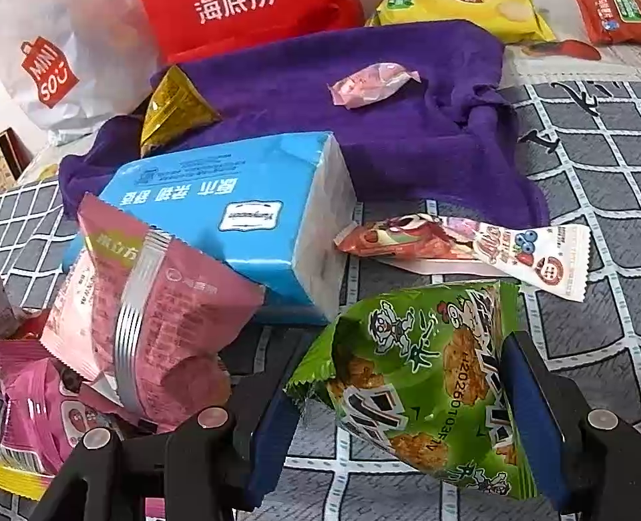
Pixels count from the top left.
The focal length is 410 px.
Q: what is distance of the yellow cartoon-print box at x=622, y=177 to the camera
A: I don't see the yellow cartoon-print box anywhere in the frame.
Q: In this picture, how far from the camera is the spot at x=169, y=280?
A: 14.2 cm
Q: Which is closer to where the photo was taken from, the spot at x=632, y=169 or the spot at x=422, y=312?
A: the spot at x=422, y=312
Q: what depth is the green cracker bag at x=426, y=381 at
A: 9.5 cm
